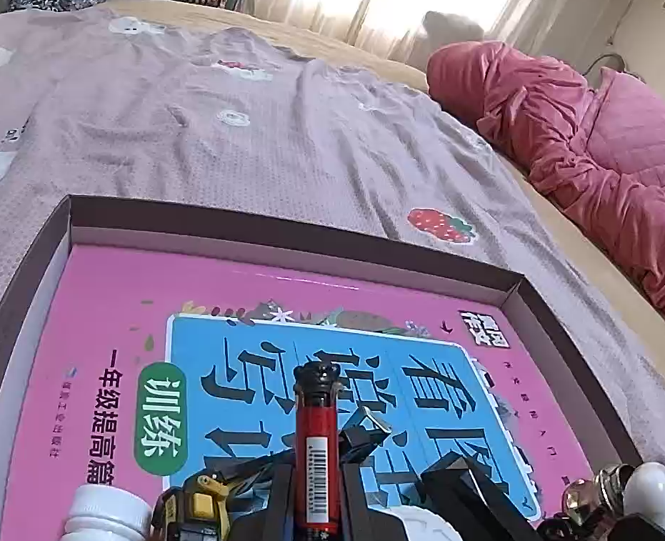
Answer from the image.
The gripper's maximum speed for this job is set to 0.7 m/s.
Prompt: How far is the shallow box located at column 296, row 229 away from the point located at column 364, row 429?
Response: ~5 inches

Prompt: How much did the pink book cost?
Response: Can't tell from the photo.

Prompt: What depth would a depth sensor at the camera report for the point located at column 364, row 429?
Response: 6 inches.

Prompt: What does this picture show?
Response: A shallow box on a bed holds a pink and blue book with Chinese writing and several small objects, with a bright pink padded item lying on the bed to the right.

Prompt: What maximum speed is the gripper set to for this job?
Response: The gripper's maximum speed is set to 0.7 m/s.

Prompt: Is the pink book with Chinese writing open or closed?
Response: The book is closed, with its cover showing.

